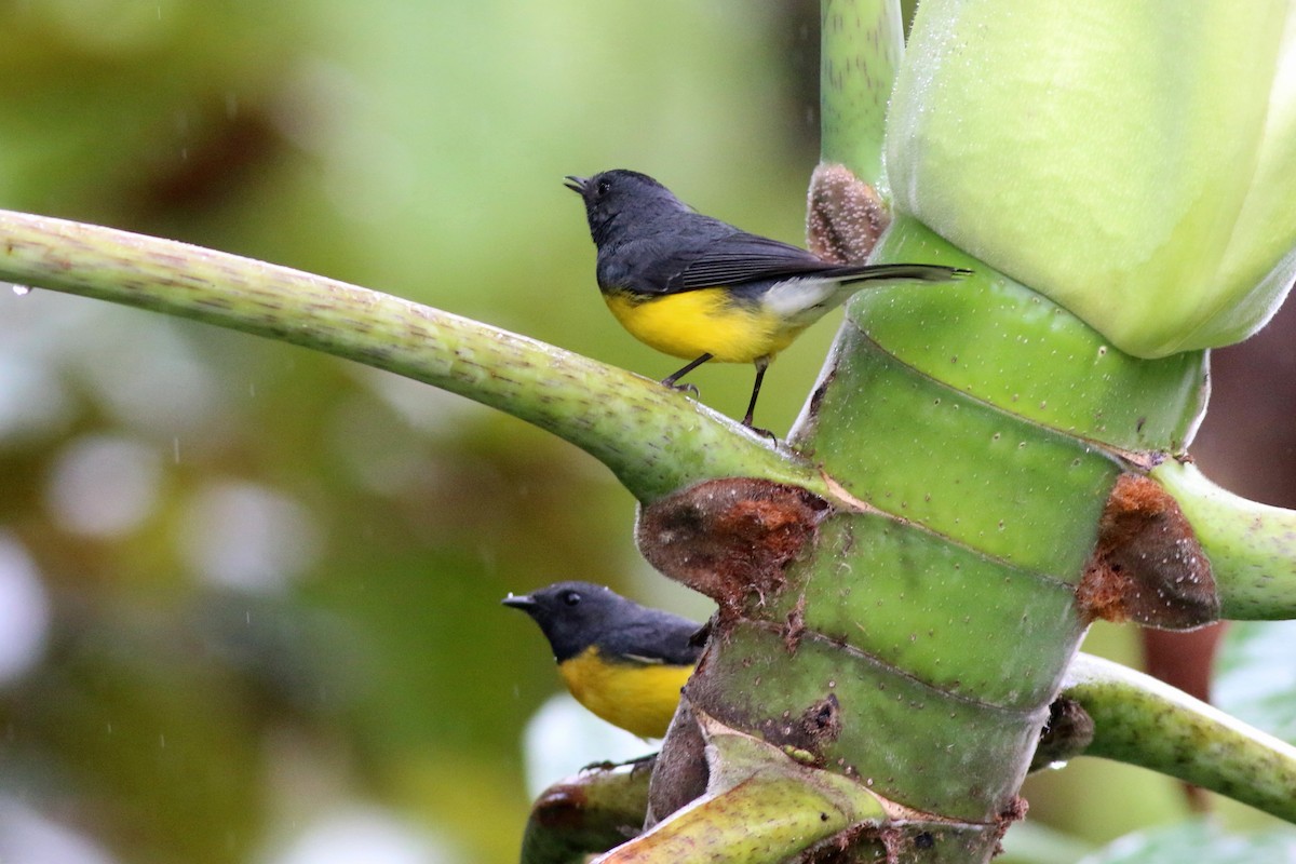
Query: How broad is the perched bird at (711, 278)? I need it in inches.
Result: 2.2 inches
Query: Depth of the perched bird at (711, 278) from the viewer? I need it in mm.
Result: 677 millimeters
